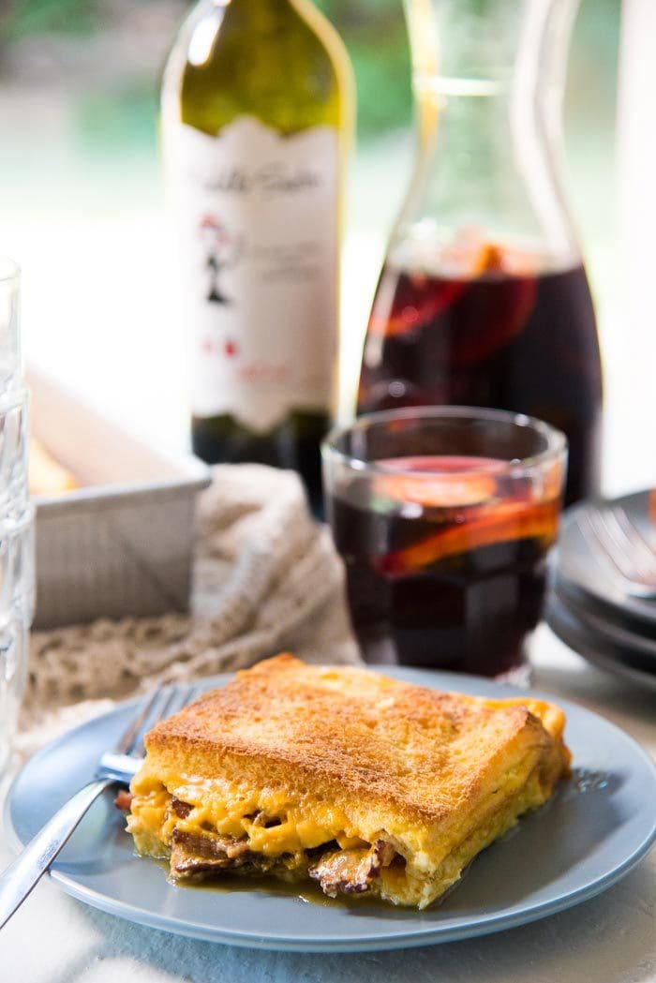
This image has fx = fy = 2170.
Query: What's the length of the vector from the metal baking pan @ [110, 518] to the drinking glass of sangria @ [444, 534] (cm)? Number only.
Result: 13.1
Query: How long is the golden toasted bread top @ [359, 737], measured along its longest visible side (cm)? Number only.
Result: 12.3
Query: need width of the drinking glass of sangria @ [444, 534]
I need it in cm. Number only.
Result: 8.0
